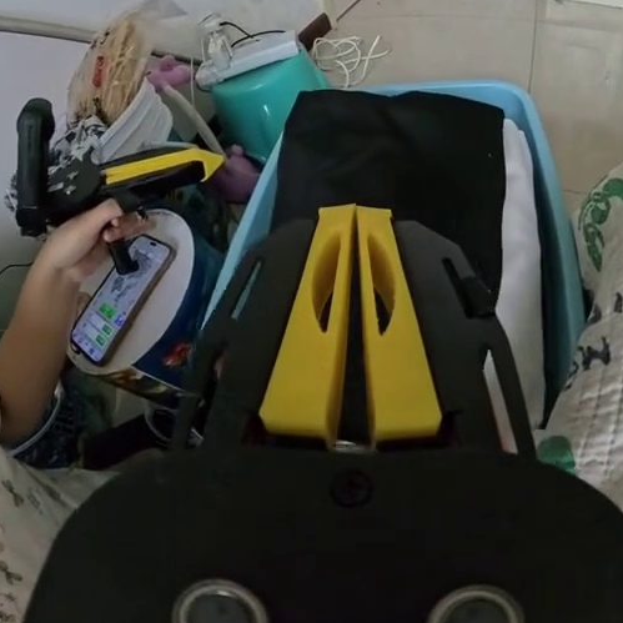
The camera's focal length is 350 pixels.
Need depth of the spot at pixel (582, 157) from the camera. 79.5 cm
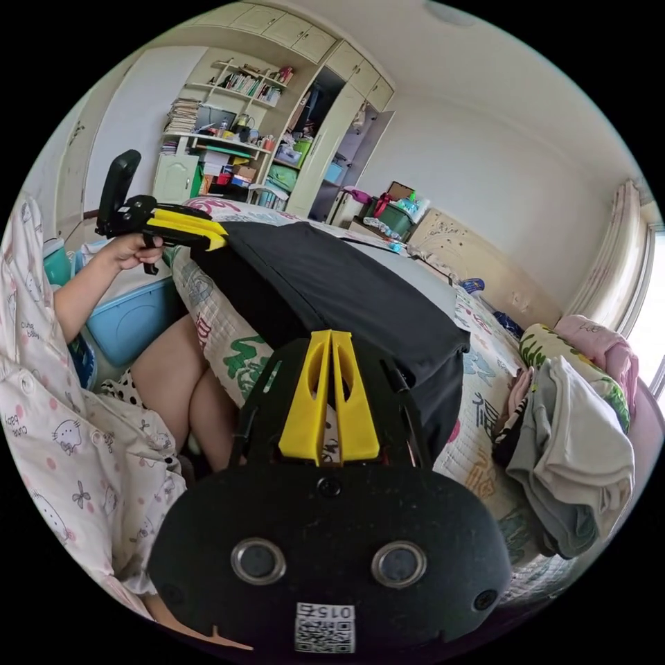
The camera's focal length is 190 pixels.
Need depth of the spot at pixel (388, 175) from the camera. 265.0 cm
